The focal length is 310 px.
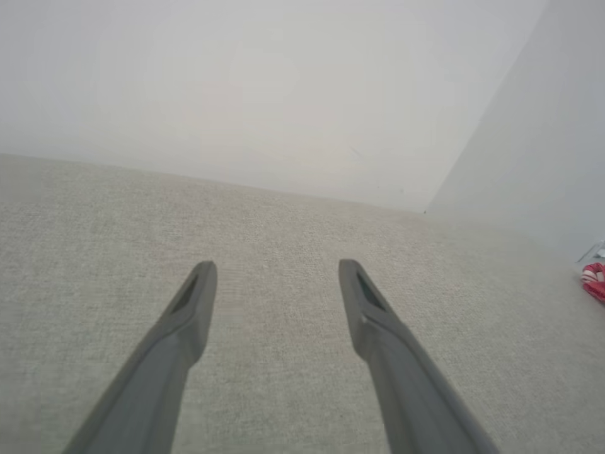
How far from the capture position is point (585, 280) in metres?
0.43

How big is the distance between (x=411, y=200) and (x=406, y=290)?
528 mm

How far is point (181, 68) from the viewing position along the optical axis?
45.7 centimetres

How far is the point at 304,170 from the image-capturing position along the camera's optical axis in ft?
2.06

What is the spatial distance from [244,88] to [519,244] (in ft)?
1.58

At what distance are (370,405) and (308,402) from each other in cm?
3.8

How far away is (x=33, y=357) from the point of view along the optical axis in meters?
0.15

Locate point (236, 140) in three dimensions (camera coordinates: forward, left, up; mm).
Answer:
(550, 120, 156)

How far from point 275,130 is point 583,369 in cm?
50.7

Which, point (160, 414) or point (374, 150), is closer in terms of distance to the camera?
point (160, 414)

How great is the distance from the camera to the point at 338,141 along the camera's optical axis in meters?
0.61

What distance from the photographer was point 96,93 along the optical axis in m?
0.44

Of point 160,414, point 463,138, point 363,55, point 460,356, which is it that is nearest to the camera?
point 160,414

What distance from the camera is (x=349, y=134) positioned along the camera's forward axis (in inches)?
24.07

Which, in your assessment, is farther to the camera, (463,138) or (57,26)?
(463,138)

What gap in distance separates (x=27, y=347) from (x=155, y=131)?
42.8 cm

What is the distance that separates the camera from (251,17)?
0.45 metres

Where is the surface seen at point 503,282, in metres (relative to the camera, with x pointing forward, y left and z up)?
(0.344, -0.214, -0.059)

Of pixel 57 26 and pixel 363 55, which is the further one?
pixel 363 55

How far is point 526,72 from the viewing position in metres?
0.61

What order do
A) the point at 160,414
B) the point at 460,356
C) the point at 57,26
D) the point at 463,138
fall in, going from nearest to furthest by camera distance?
the point at 160,414 < the point at 460,356 < the point at 57,26 < the point at 463,138

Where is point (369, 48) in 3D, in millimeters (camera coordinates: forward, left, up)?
(524, -114, 304)

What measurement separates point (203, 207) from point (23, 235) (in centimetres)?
13.9
